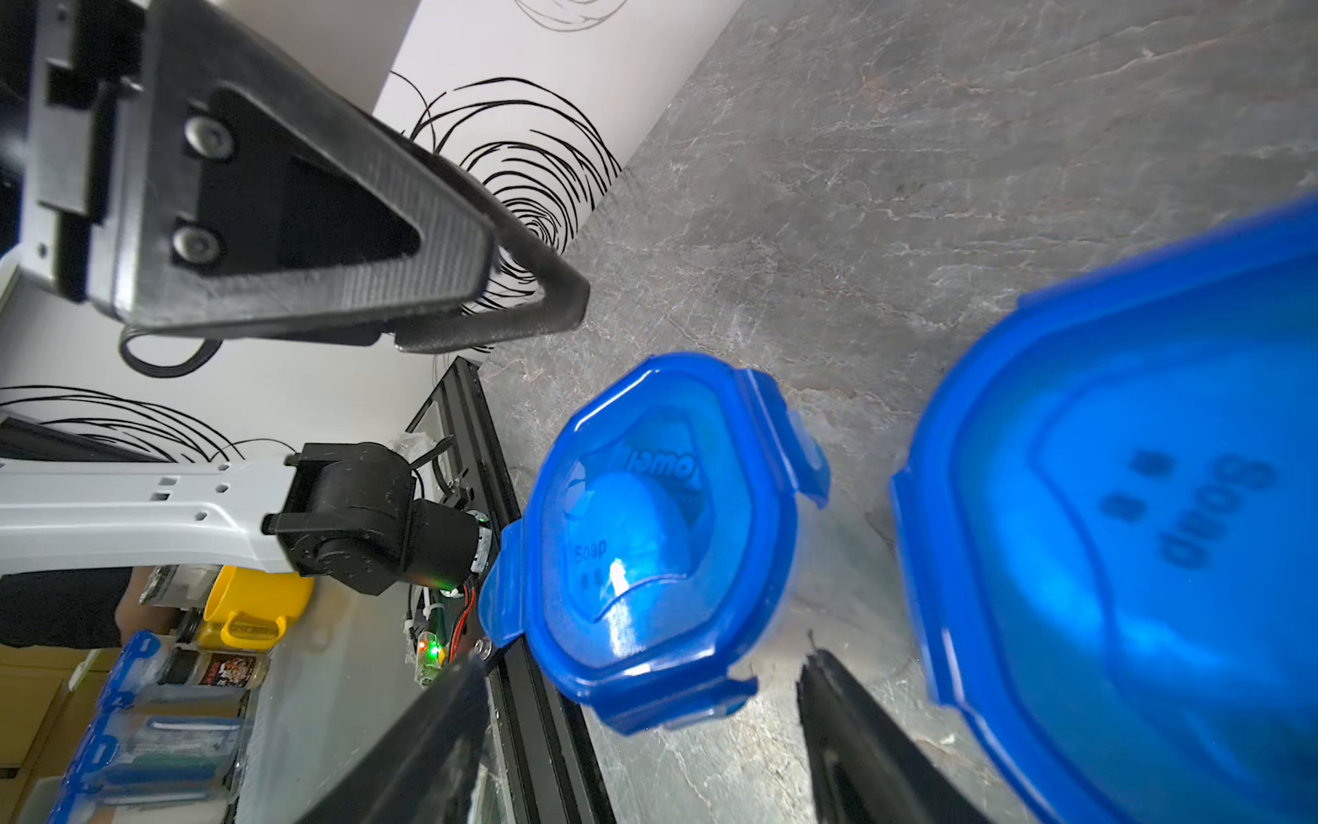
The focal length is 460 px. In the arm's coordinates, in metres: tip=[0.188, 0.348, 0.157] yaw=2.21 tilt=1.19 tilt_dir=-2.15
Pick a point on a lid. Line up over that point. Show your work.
Lid: pixel (638, 576)
Where the gripper would land: (658, 674)
Gap right in the image ≈ -0.005 m
Gap up in the image ≈ 0.020 m
Image right, in the arm's axes = (cos(yaw), sin(yaw)) = (cos(2.21), sin(2.21)) = (-0.597, 0.803)
Image up, in the arm's axes = (-sin(yaw), cos(yaw)) = (-0.803, -0.597)
Move = gap right · image right + gap up · image up = -0.005 · (-0.597, 0.803) + 0.020 · (-0.803, -0.597) = (-0.013, -0.016) m
Target = tip + move = (0.188, 0.348) + (-0.013, -0.016) = (0.175, 0.332) m
Length of the move = √((-0.013)² + (-0.016)²) = 0.021 m
Lined up already (within 0.02 m)? 0.021 ≥ 0.02, so no
